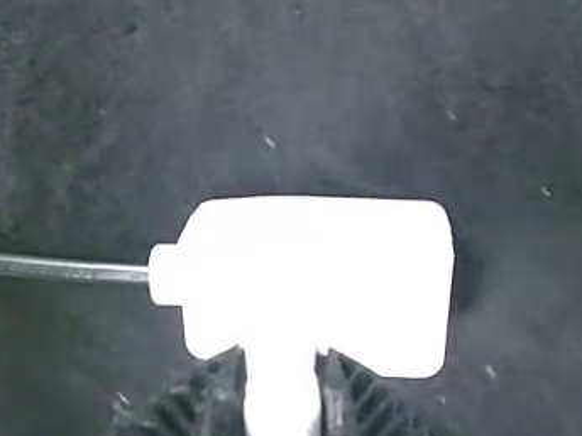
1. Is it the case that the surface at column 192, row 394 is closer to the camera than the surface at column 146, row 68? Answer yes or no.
Yes.
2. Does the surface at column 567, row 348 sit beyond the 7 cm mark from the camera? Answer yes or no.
Yes.
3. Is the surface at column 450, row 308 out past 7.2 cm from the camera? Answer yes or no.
Yes.
